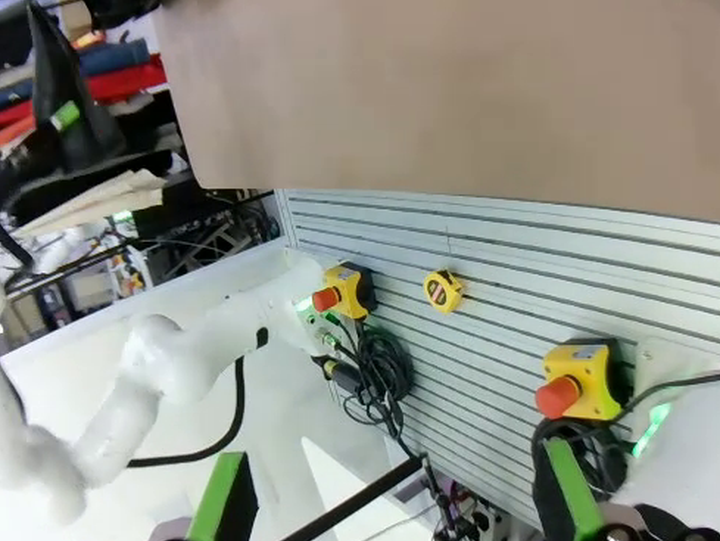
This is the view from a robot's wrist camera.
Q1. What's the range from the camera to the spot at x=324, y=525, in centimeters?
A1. 68.1 cm.

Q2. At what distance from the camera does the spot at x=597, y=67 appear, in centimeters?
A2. 32.3 cm.

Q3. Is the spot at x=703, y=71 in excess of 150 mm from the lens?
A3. Yes.

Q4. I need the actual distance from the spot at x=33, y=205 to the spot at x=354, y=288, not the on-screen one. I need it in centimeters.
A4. 139.8 cm.

